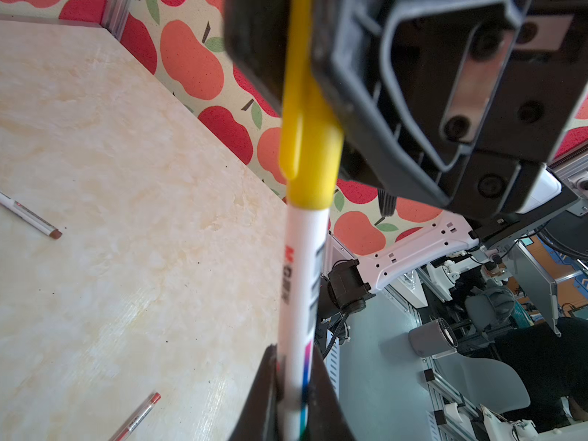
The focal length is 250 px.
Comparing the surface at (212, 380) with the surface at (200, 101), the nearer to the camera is the surface at (212, 380).
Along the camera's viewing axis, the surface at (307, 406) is 7.5 cm out.
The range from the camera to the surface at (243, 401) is 35.5 cm.
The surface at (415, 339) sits 78.8 cm from the camera.
